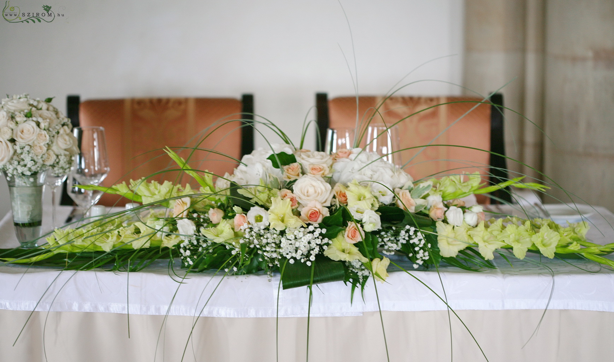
dist the glass vase located at <27, 206> to the wine glass located at <88, 167>?
1. 28.8 cm 2. 11.7 cm 3. 45.2 cm 4. 18.3 cm
4.

Which would the camera see as farther away: the wine glass located at <88, 167> or the surface at <79, 303>?
1. the wine glass located at <88, 167> 2. the surface at <79, 303>
1.

What depth would a depth sensor at the camera report for the surface at <36, 187>?
1. 110.2 cm 2. 60.2 cm
1.

